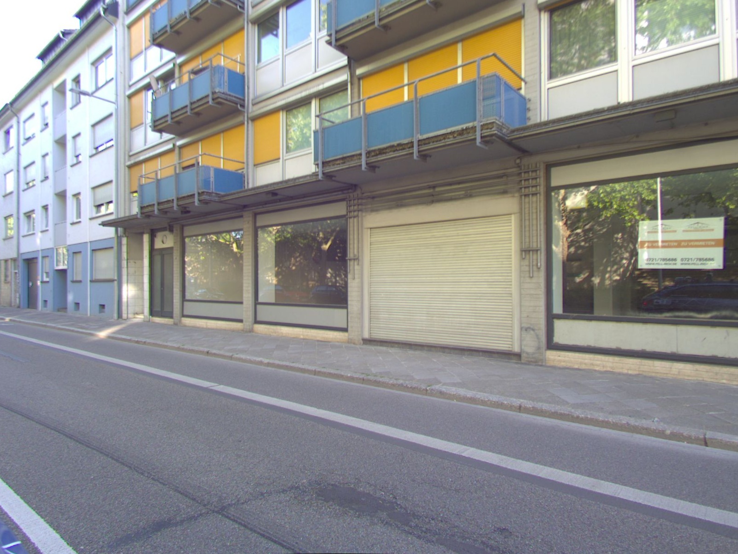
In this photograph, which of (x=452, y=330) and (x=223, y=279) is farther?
(x=223, y=279)

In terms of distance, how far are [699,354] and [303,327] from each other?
801 centimetres

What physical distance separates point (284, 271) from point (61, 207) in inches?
568

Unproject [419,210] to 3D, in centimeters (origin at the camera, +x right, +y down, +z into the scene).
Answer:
(102, -133, 960)

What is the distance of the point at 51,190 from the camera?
23.7 m

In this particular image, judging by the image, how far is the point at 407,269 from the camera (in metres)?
9.78

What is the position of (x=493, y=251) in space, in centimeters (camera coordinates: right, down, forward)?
(229, -46, 867)

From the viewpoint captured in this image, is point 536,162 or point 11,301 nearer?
point 536,162

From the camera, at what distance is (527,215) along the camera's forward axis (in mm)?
8175

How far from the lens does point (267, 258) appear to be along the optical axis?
13.3 m

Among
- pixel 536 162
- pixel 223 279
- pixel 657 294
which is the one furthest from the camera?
pixel 657 294

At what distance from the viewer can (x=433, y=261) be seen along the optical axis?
9.42 m

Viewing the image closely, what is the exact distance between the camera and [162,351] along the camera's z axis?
1117 centimetres

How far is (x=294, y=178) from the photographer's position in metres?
12.0

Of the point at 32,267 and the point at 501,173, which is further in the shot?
the point at 32,267

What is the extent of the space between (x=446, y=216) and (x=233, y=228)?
23.4 feet

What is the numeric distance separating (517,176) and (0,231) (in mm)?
35900

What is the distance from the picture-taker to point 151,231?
16.7 meters

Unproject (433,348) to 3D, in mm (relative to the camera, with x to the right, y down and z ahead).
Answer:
(1277, 1395, 9340)

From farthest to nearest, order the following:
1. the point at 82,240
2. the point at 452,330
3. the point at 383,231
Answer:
the point at 82,240 > the point at 383,231 > the point at 452,330

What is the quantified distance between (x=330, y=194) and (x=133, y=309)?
11.7 metres

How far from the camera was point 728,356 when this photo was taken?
260 inches

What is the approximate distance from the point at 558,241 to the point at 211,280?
12.1m
